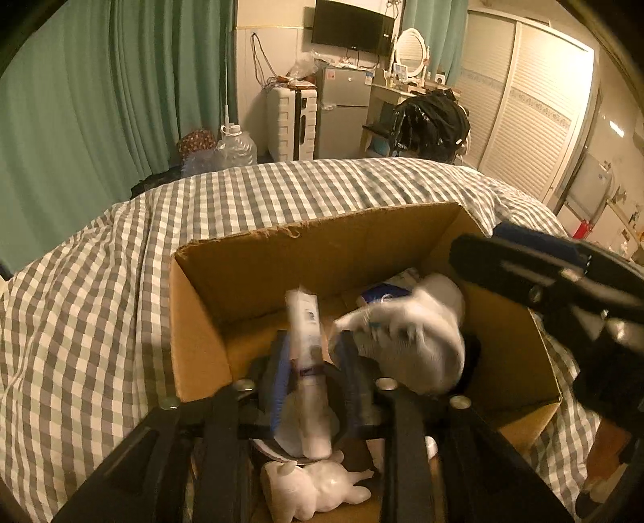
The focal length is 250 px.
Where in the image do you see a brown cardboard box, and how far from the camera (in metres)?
[322,257], 0.176 metres

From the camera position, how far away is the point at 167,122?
143.3 centimetres

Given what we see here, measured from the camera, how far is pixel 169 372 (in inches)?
6.31

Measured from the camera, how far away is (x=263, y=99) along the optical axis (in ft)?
5.137

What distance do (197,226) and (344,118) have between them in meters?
1.734

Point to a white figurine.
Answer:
(318,489)

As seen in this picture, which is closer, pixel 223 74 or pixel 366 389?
pixel 366 389

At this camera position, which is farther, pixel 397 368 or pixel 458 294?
pixel 458 294

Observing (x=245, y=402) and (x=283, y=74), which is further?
(x=283, y=74)

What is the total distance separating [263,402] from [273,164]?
367 millimetres

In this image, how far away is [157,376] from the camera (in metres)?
0.152

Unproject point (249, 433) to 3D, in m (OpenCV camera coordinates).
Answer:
(-0.020, 0.050, 0.065)

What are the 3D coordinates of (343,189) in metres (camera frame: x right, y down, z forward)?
(0.042, -0.119, 0.327)

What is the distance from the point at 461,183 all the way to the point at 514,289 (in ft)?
1.261

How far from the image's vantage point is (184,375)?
3.66 inches

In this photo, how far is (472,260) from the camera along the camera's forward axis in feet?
0.259

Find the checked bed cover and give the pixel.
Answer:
[101, 322]

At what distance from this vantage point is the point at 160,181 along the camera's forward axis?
1.568 m

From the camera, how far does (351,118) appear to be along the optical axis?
1573 mm

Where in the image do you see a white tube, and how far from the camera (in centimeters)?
(308, 322), 14.5 centimeters

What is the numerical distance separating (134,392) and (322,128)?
6.044 feet
